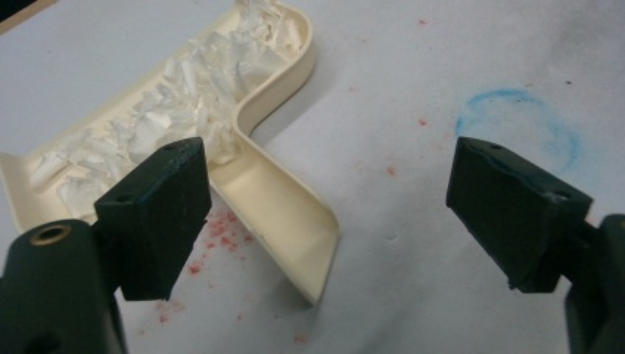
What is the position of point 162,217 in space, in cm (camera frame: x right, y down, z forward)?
(-3.4, 0.9, 7.2)

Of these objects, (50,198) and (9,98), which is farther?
(9,98)

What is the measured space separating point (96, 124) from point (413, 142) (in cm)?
19.1

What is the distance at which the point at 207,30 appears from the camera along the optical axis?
0.740 ft

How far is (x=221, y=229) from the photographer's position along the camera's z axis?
142mm

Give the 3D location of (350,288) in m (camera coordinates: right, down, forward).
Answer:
(0.014, 0.041, 0.117)

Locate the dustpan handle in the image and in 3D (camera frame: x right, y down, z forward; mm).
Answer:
(285, 214), at (-12, 16, 139)

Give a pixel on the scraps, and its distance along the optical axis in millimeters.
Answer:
(177, 111), 155 millimeters

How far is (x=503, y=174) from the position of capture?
75mm

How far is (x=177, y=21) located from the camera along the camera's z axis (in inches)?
9.55

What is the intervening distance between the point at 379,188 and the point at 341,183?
0.66 inches

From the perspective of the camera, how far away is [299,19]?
0.576ft

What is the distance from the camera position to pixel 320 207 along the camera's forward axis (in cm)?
13.5

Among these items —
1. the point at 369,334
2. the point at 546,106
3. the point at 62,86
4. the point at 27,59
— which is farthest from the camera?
the point at 27,59

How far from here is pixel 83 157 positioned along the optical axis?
17.4 cm

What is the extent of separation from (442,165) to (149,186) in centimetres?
11.1

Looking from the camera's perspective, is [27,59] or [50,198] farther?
[27,59]

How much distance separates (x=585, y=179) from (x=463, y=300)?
67 millimetres

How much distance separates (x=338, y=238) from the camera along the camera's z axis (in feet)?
0.42
